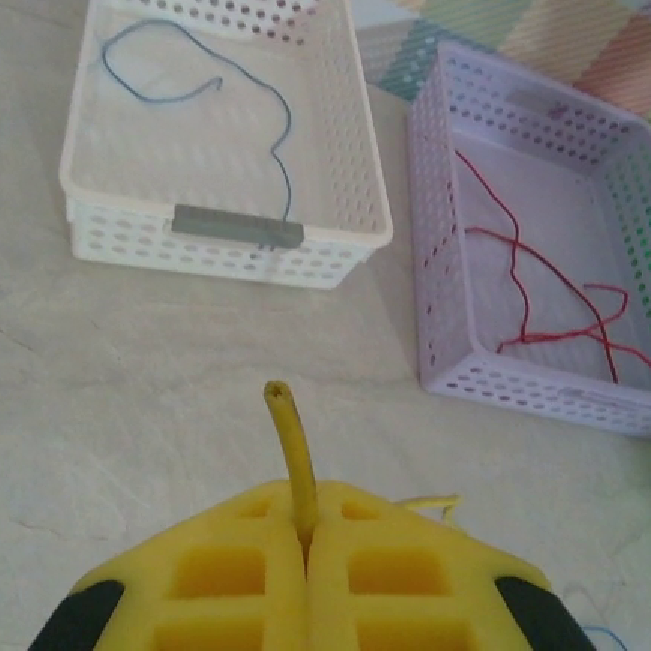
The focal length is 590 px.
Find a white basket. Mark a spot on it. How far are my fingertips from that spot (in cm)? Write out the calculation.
Where the fingertips would meet: pixel (307, 515), depth ≈ 9.3 cm
White basket: pixel (149, 170), depth ≈ 45.0 cm
Ahead = object depth − fingertip depth = 45.0 − 9.3 = 35.7 cm
Right of the fingertips ≈ -11.8 cm
Down from the fingertips ≈ -12.9 cm
Distance = √(ahead² + right² + down²) = √(35.7² + (-11.8)² + (-12.9)²) = 39.8 cm
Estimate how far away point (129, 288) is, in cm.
39.7
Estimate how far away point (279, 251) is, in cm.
39.1
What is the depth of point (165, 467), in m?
0.346
